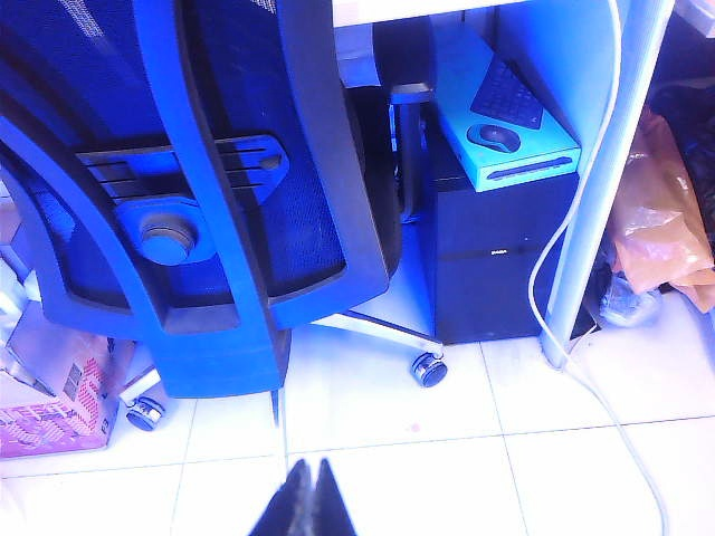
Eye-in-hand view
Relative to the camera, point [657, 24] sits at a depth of 56.6 centimeters.
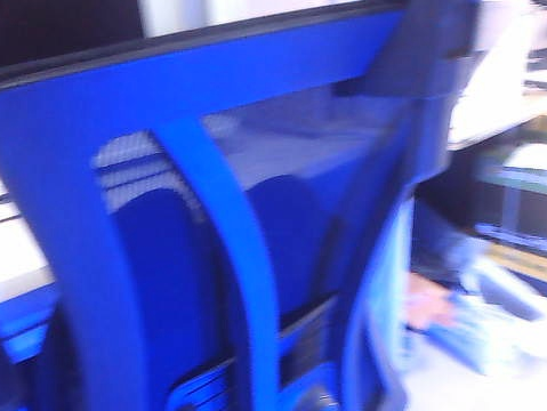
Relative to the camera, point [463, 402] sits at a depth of 132.6 centimeters.
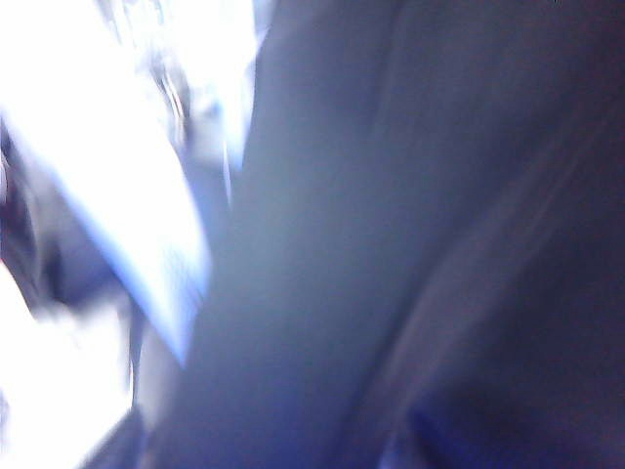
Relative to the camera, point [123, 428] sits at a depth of 8.8 centimeters.
